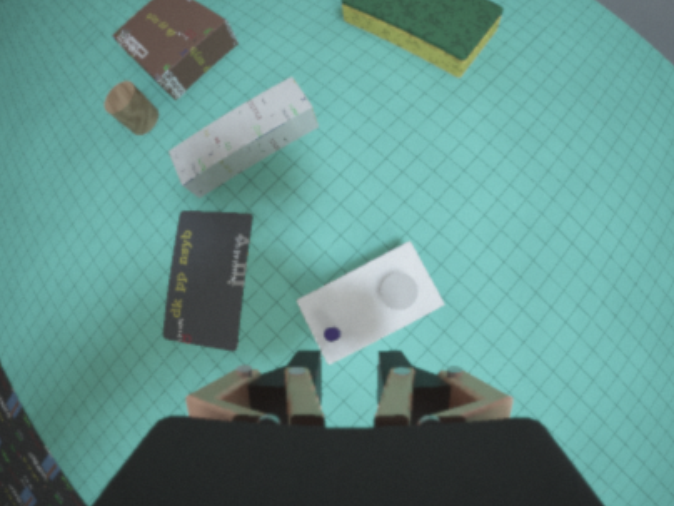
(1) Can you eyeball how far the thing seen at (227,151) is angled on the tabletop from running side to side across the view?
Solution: 29 deg
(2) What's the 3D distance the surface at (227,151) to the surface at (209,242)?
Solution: 59 mm
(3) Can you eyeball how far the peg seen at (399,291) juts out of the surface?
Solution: 6 mm
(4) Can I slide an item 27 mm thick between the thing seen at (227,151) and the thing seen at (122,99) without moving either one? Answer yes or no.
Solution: Yes
